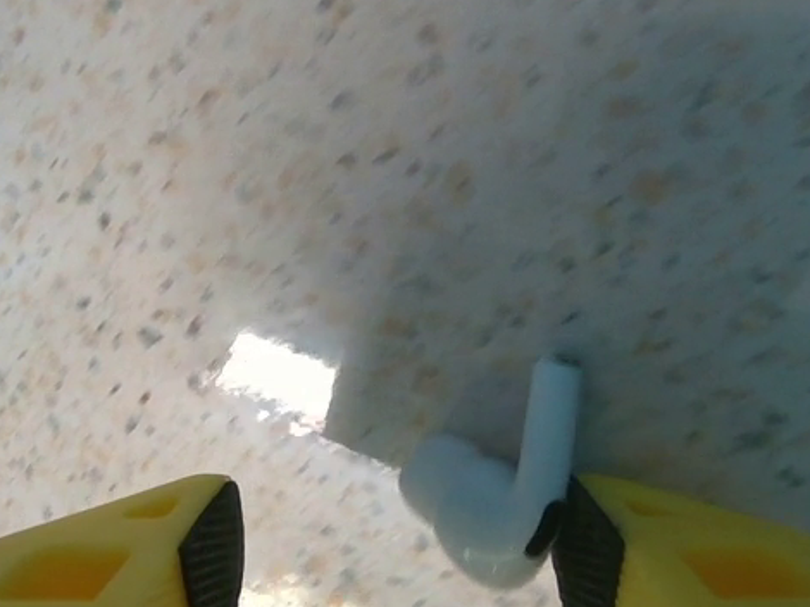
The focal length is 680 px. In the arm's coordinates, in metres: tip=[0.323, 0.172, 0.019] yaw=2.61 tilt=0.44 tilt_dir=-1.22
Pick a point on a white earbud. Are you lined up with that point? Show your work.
White earbud: at (497, 500)
Where the gripper would land: (412, 484)
Gap right in the picture ≈ 0.014 m
Gap up in the picture ≈ 0.002 m
Picture right, in the arm's axes = (cos(yaw), sin(yaw)) = (cos(2.61), sin(2.61)) = (-0.862, 0.507)
Picture up, in the arm's axes = (-sin(yaw), cos(yaw)) = (-0.507, -0.862)
Move = gap right × picture right + gap up × picture up = 0.014 × (-0.862, 0.507) + 0.002 × (-0.507, -0.862) = (-0.013, 0.005) m
New position = tip + move = (0.323, 0.172) + (-0.013, 0.005) = (0.310, 0.177) m
Distance to move = √((-0.013)² + 0.005²) = 0.014 m
Lined up (within 0.02 m)? 0.014 < 0.02, so yes
